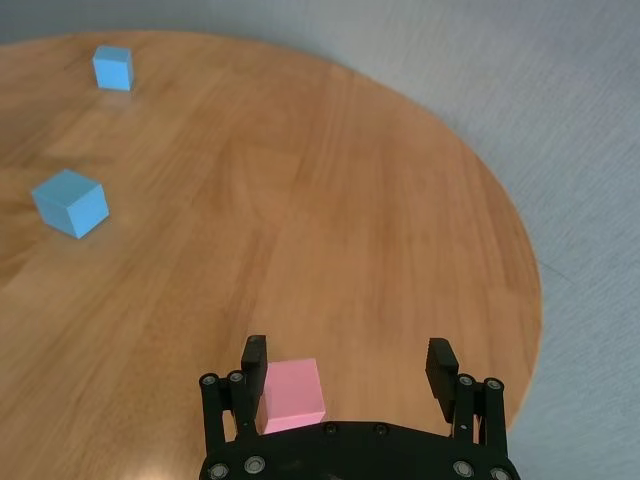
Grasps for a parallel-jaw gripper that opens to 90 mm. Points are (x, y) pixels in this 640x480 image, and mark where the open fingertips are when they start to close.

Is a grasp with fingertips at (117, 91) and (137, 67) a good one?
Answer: Yes

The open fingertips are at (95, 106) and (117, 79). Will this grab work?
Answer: No

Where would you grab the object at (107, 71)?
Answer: [[88, 74], [143, 79]]

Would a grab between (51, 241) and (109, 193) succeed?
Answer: Yes

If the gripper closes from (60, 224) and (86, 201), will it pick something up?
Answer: No

